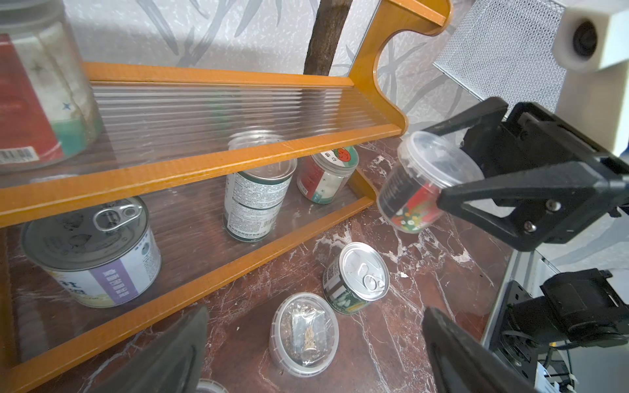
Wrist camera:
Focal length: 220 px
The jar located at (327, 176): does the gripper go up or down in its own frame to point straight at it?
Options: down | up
down
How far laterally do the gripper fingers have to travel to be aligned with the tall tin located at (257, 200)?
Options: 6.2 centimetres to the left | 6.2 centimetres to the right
6.2 centimetres to the left
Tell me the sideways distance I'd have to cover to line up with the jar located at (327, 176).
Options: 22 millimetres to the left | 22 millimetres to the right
22 millimetres to the right
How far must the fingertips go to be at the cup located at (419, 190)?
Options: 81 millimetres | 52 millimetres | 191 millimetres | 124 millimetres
124 millimetres
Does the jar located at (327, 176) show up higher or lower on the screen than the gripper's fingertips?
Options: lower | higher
higher
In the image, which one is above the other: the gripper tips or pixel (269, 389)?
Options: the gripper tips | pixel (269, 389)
the gripper tips
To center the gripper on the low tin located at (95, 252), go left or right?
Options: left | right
left
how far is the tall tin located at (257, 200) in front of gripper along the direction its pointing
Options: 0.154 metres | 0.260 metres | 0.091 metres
0.154 metres
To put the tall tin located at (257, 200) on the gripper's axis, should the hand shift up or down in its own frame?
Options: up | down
down
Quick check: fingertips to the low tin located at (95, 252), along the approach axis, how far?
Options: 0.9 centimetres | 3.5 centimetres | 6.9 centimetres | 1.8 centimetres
6.9 centimetres
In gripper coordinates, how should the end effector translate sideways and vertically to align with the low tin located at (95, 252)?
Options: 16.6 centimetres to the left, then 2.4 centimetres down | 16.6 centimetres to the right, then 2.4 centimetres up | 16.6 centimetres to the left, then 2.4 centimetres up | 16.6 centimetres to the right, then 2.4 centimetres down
16.6 centimetres to the left, then 2.4 centimetres down
